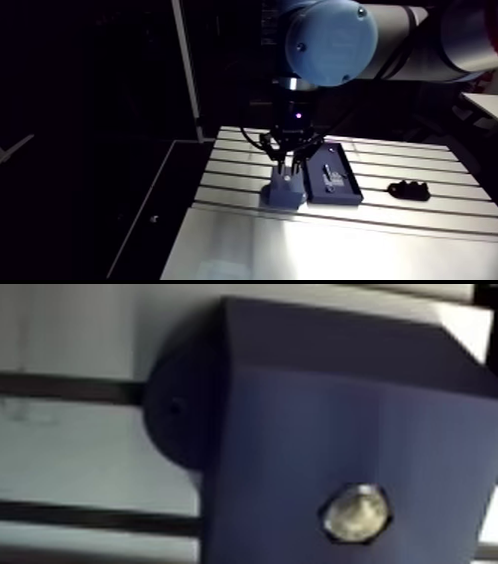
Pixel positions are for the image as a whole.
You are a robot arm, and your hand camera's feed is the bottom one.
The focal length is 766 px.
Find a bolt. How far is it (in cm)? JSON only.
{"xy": [355, 515], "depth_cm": 19.6}
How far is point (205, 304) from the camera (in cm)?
23.7
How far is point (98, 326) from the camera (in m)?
0.24
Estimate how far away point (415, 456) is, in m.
0.19
